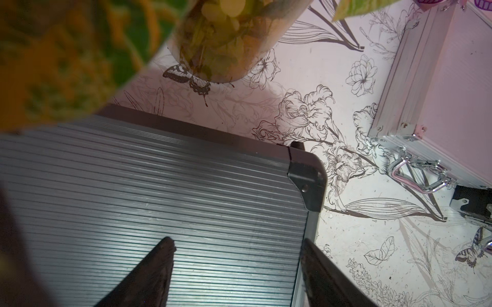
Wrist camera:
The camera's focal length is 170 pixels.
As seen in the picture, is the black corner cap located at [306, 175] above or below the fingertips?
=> Above.
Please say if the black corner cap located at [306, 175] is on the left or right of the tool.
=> Right.
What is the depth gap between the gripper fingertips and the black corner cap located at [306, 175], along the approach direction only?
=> 6.5 cm.
